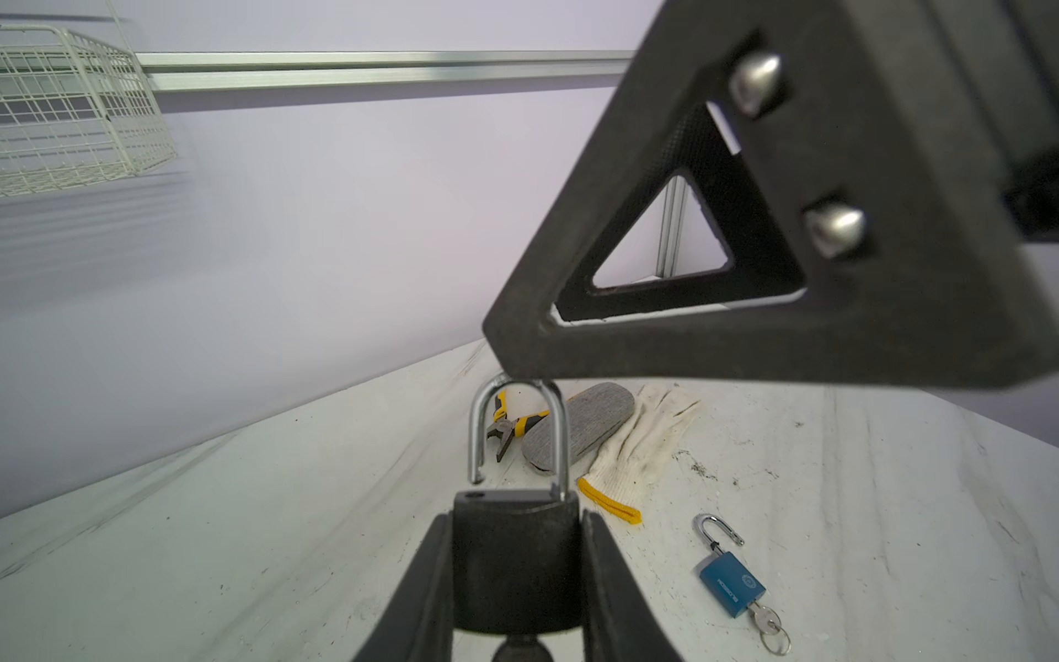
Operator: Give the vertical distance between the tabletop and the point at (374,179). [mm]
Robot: 264
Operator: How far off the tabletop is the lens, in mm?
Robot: 349
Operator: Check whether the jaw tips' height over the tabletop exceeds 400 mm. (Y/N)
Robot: N
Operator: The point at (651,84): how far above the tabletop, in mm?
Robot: 349
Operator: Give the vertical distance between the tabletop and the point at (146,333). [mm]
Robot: 141
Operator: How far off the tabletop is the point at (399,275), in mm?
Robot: 133
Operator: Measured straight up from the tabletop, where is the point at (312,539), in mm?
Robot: 0
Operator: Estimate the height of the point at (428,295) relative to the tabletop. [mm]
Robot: 90
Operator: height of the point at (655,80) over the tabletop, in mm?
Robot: 349
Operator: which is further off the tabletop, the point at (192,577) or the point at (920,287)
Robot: point at (920,287)
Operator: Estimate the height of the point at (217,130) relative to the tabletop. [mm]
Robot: 333
